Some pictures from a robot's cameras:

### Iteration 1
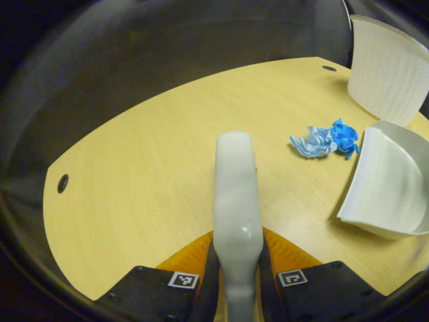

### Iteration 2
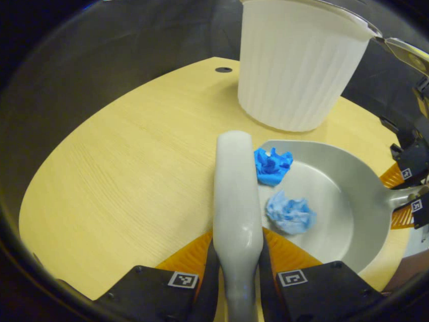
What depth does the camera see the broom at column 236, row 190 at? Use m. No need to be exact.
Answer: 0.13 m
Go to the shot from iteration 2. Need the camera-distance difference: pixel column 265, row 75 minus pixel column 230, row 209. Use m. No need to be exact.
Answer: 0.08 m
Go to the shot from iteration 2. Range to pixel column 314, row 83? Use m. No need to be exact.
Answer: 0.17 m
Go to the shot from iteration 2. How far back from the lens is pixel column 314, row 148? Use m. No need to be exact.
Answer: 0.20 m
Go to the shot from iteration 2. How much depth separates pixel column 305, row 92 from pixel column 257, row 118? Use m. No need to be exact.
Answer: 0.09 m
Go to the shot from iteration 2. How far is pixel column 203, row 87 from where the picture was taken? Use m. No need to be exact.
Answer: 0.41 m
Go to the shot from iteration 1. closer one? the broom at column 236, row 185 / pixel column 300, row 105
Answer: the broom at column 236, row 185
